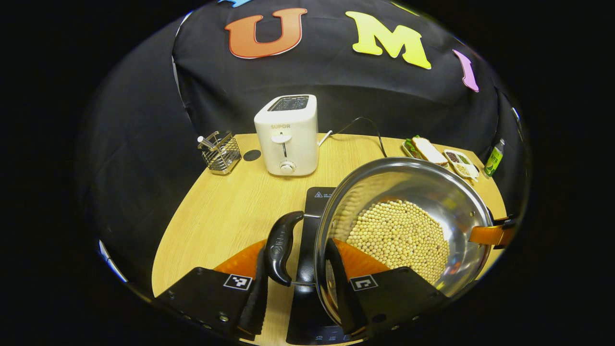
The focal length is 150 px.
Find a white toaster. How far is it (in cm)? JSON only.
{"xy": [287, 119], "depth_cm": 26.4}
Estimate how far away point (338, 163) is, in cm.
41.1
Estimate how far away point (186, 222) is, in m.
0.264
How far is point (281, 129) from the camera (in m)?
0.274
